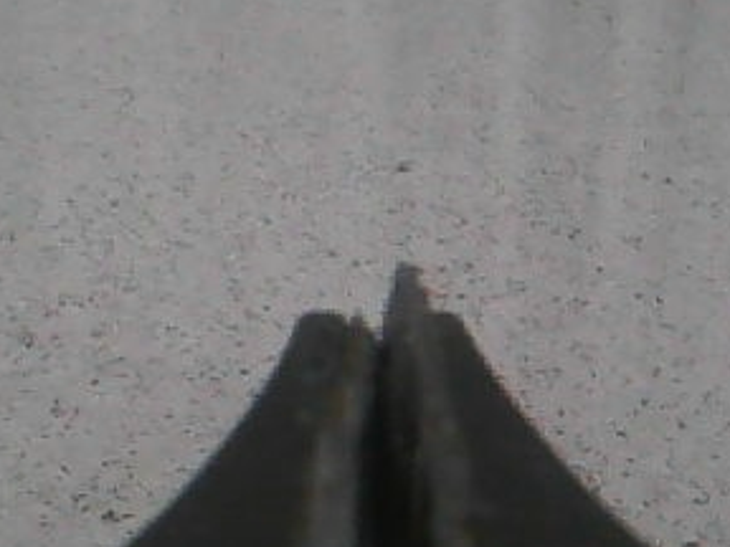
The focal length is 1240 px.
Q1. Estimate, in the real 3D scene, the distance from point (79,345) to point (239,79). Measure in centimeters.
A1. 20.0

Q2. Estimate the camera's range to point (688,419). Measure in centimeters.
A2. 33.6

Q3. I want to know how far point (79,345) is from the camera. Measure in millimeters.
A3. 366

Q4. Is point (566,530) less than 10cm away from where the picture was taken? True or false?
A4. True.

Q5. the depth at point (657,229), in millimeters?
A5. 422

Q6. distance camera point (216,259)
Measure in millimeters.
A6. 406

